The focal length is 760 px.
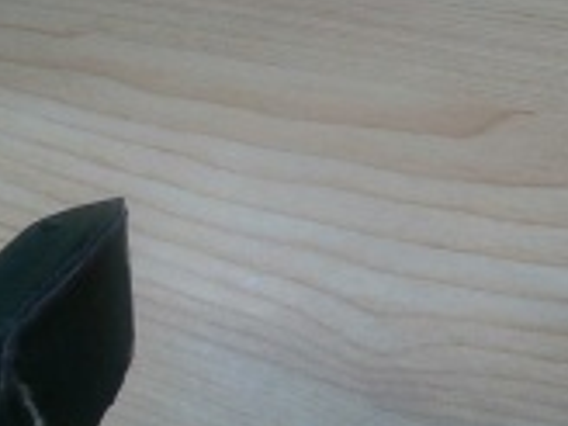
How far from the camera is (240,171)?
0.18 m

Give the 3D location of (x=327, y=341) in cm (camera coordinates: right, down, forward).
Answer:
(0.9, 2.5, 14.4)

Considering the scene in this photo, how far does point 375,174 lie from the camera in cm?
17.3

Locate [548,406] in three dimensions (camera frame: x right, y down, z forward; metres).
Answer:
(0.046, 0.034, 0.128)

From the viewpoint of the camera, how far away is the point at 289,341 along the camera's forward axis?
0.15 metres

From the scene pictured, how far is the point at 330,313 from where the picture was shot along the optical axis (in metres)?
0.15

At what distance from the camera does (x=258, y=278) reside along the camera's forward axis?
15.8 cm

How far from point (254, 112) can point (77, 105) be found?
5.1 centimetres

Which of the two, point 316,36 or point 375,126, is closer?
point 375,126

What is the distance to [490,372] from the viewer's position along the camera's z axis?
134 mm

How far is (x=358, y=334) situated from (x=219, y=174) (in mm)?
57

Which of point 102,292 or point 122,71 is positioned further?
point 122,71

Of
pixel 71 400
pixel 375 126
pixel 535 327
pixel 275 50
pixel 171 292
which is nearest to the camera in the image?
pixel 71 400

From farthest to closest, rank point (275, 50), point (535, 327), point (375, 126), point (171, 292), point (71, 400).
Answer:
point (275, 50) → point (375, 126) → point (171, 292) → point (535, 327) → point (71, 400)

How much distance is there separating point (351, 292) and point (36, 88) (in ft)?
0.39

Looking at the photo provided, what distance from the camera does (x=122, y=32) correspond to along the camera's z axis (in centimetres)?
23.1

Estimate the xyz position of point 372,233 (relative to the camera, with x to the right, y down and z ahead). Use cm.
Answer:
(1.9, 0.4, 16.1)

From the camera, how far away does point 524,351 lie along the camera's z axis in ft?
0.45

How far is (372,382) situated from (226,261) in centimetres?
4.3

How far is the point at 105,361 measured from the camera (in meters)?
0.09

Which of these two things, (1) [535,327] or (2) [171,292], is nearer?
(1) [535,327]

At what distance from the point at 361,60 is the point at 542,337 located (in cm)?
9.7

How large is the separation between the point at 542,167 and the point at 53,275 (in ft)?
0.40
